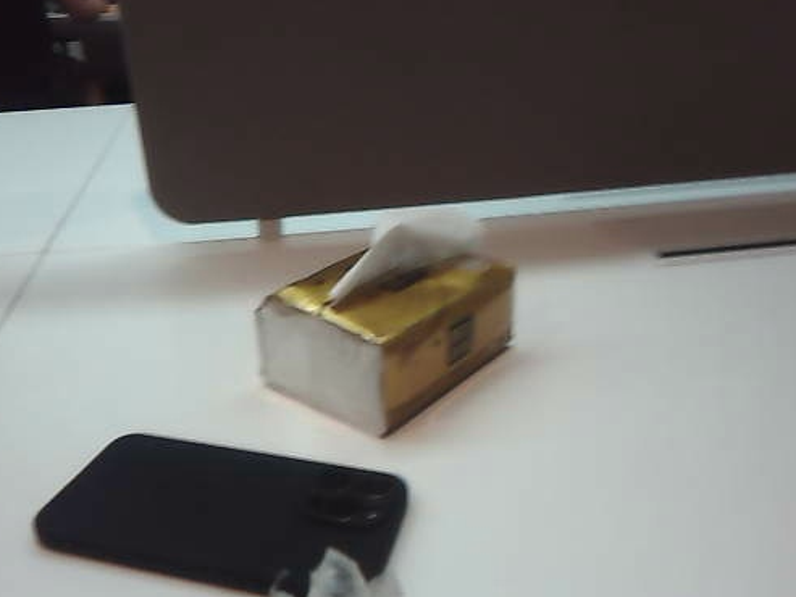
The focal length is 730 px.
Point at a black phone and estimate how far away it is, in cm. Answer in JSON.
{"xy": [204, 512], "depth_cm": 33.6}
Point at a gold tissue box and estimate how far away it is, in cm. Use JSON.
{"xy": [368, 359], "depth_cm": 38.4}
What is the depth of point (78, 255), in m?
0.657
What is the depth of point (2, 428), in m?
0.418
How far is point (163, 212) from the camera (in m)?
0.648
